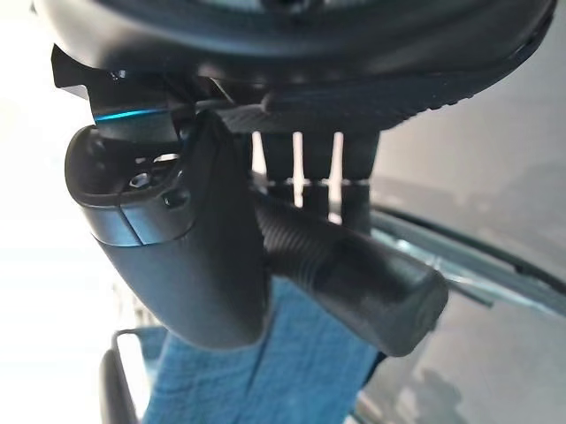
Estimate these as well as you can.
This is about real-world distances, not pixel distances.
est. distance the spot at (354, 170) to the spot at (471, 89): 7.1 centimetres
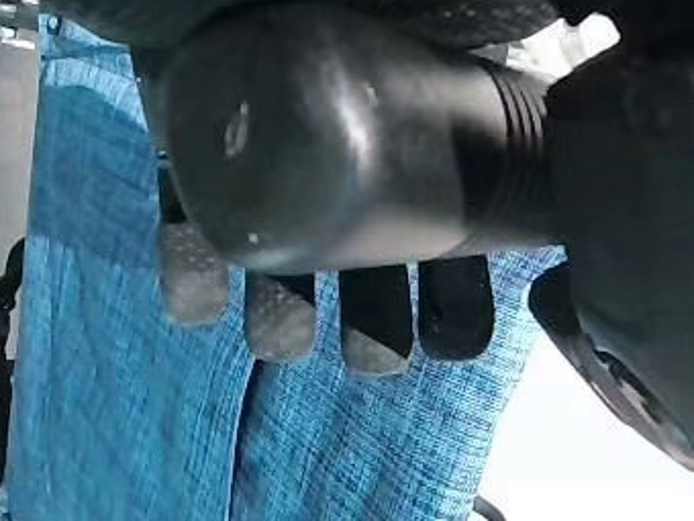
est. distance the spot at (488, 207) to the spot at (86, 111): 30.6 centimetres
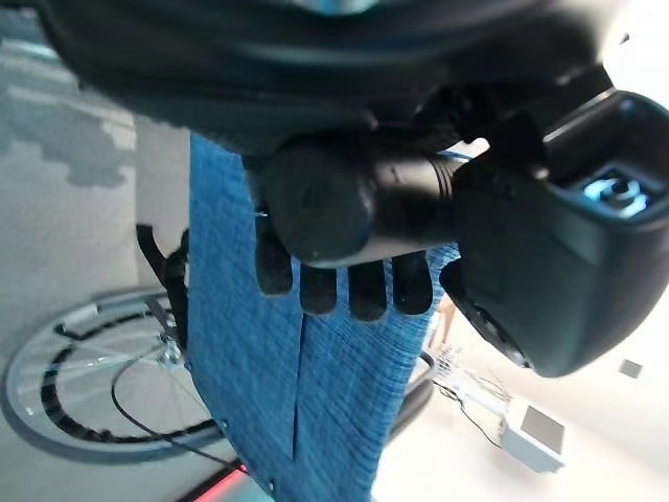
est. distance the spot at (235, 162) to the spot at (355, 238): 28.4 centimetres
